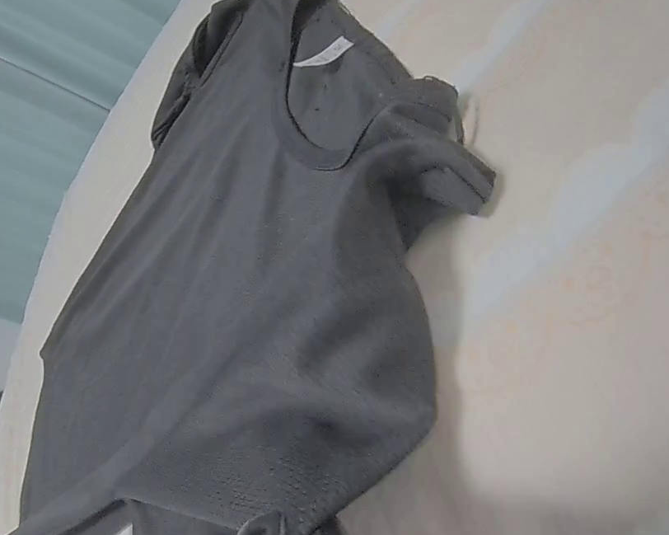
(1) distance from camera to pixel (138,270) (millimeters)? Return JSON.
Solution: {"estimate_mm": 329}
(2) quick check: pixel (493,284) or pixel (139,117) closer to cam? Return JSON.
Solution: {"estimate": "pixel (493,284)"}
(3) Determine the distance from pixel (138,270) to pixel (139,117). [millimeters] Return JSON.
Solution: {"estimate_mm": 488}
(4) Could you estimate how much farther pixel (124,143) is from the camera than pixel (518,312) (millimeters)? Return JSON.
Solution: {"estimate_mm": 594}
(5) What's the distance from my viewpoint to pixel (562,275) (millimeters)? Return JSON.
Solution: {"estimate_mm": 102}
